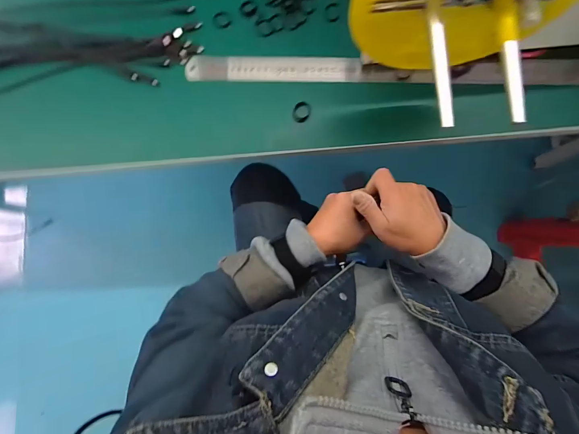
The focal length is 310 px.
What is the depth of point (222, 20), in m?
0.463
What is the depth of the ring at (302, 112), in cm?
43.5
